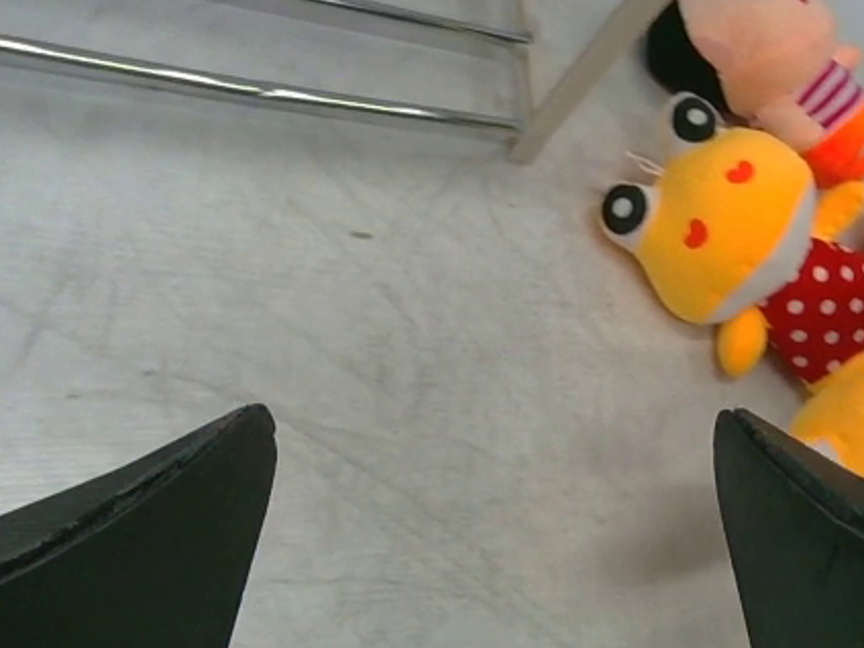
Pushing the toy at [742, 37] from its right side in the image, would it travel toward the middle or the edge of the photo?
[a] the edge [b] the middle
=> [b]
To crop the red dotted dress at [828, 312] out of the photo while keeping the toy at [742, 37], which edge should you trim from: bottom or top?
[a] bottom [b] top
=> [a]
